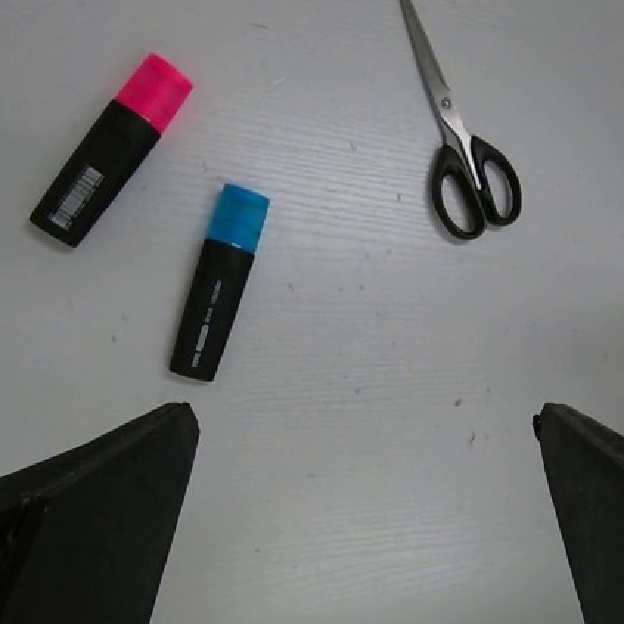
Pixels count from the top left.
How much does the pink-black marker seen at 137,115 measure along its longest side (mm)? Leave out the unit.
103
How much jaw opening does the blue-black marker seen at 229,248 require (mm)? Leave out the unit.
25
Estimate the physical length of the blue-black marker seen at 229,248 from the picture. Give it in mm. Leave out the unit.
103
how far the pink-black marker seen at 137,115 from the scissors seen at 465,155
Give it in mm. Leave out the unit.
194
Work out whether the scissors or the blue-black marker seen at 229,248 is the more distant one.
scissors
